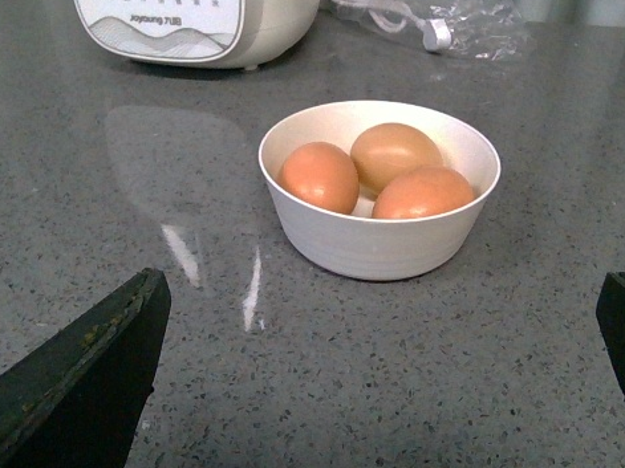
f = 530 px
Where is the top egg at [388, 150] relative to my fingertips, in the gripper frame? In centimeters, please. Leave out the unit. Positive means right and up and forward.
2.1, -6.2, 17.0
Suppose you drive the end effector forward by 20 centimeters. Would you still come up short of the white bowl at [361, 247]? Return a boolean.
False
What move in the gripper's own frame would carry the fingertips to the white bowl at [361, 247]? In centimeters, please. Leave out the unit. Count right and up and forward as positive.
0.4, -7.4, 10.4
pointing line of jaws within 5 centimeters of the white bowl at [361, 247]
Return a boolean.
False
